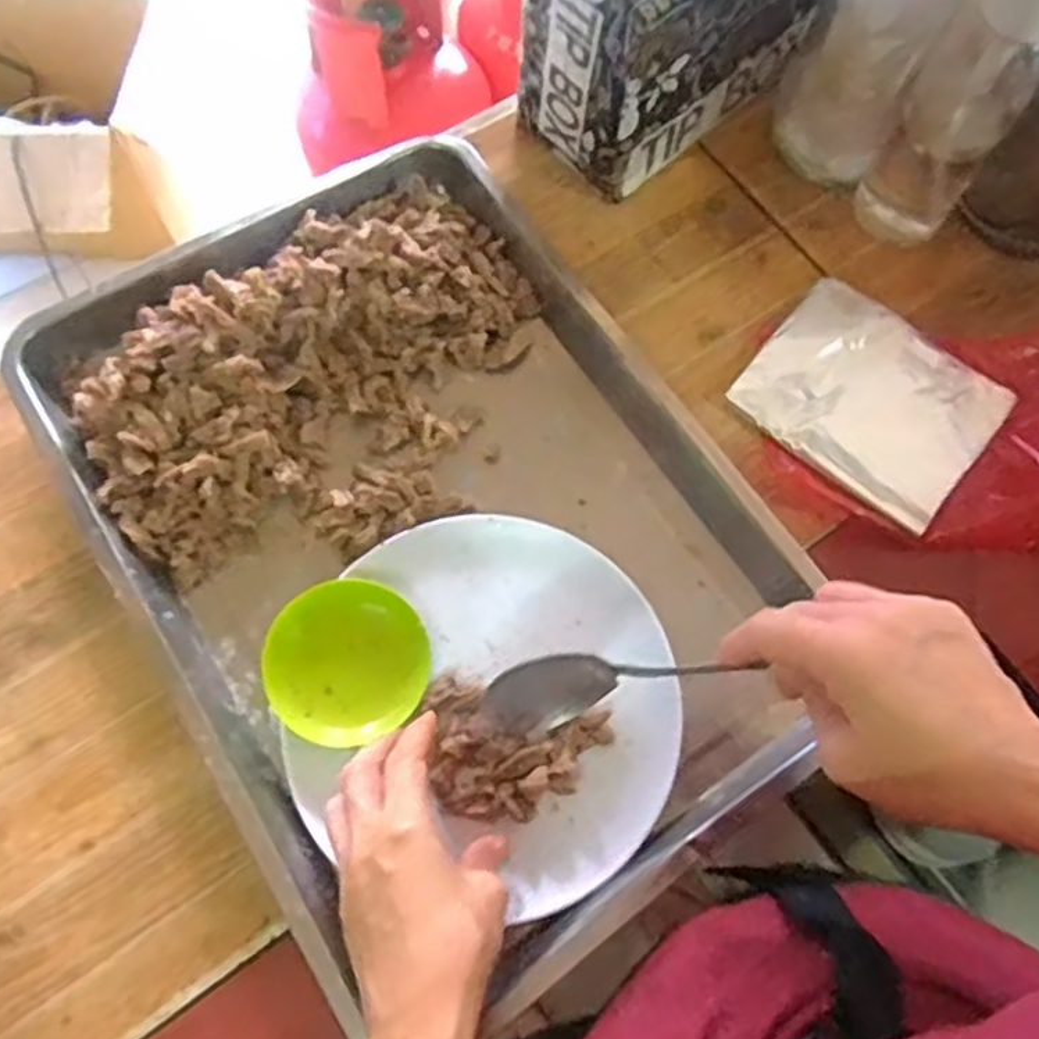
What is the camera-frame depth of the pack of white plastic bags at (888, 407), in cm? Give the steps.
Opposite edges: (771, 335), (969, 471)
True size across the line of sight ~ 16.5 cm
Apparent size = sqrt((969 - 771)**2 + (471 - 335)**2) = 240 px
Focal length ~ 890 px
Depth = focal length * true size / apparent size = 890 * 16.5 / 240 = 61.2 cm
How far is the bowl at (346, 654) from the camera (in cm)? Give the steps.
Opposite edges: (260, 663), (432, 663)
True size across the line of sight ~ 9.9 cm
Apparent size = 432 - 260 = 172 px
Depth = focal length * true size / apparent size = 890 * 9.9 / 172 = 51.2 cm
